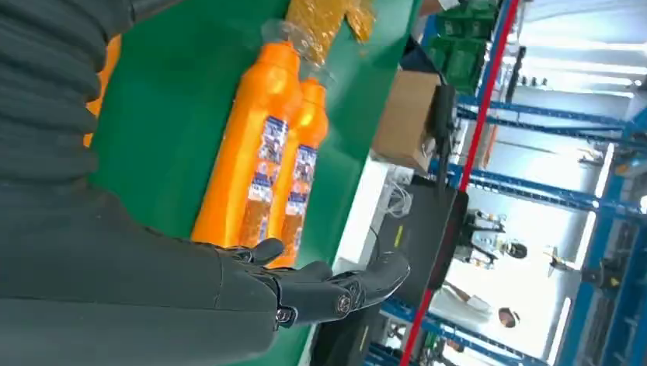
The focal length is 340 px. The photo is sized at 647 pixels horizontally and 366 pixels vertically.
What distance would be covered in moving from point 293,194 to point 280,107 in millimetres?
123

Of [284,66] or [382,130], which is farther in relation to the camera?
[382,130]

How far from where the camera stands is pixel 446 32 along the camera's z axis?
252.8 cm

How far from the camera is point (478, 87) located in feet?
7.88

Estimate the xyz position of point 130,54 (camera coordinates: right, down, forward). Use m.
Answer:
(-0.164, -0.110, 0.285)

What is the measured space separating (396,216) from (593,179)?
461.8 centimetres

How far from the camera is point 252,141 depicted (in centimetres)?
37.4

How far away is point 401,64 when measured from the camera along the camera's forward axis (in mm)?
891

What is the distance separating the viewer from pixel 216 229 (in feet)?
1.22

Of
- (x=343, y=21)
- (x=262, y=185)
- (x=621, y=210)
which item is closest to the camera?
(x=262, y=185)

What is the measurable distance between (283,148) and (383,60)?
48.1 centimetres

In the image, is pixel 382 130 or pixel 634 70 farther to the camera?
pixel 634 70

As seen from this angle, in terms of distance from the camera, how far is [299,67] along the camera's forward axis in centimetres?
43.7

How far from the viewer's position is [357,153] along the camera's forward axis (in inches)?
30.80

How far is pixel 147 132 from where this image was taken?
0.32 meters

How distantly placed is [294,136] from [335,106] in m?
0.22

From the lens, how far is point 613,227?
11.891 ft

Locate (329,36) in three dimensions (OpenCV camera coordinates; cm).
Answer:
(1.0, -23.5, 53.7)

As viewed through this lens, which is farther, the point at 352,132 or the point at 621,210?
the point at 621,210

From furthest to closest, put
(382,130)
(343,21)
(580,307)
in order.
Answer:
(580,307) > (382,130) > (343,21)

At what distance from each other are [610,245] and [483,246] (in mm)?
1400

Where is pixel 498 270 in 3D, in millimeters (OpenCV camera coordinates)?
(1949, 980, 3706)

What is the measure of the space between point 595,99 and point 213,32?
5.92m
